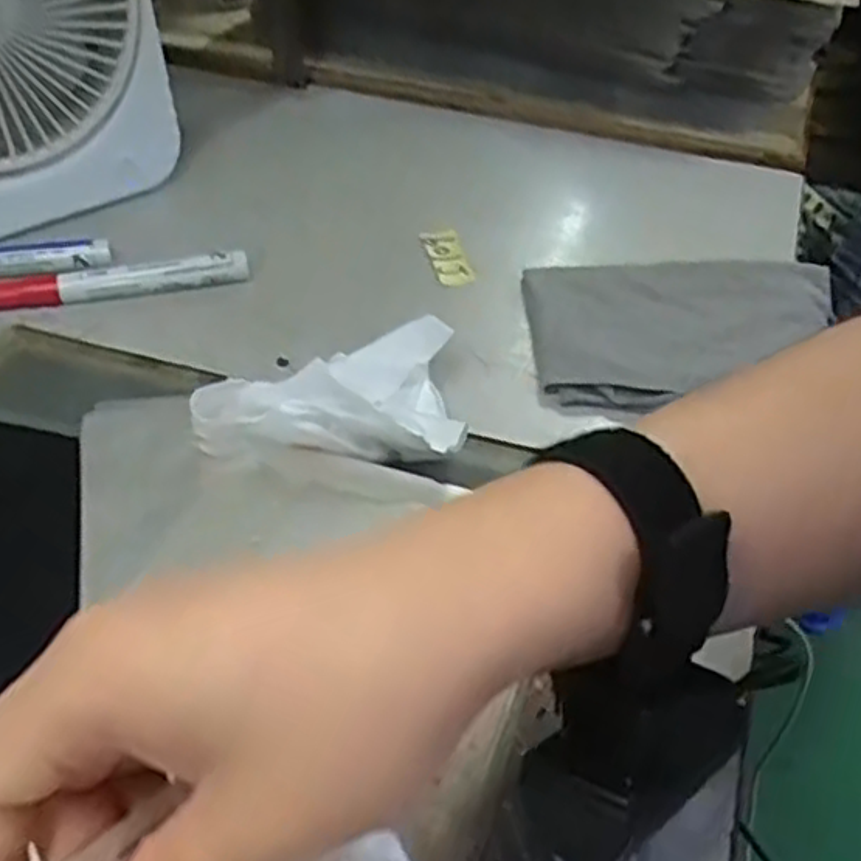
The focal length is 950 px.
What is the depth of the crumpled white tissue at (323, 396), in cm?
41.7
